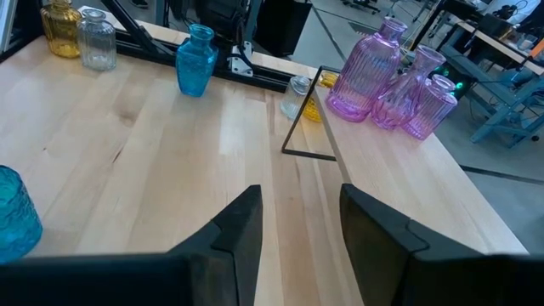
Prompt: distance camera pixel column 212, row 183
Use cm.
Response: 41.9 centimetres

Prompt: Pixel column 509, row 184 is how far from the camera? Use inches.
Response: 95.4 inches

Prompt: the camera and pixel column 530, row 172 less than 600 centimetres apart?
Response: yes

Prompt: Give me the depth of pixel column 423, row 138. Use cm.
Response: 41.2 centimetres

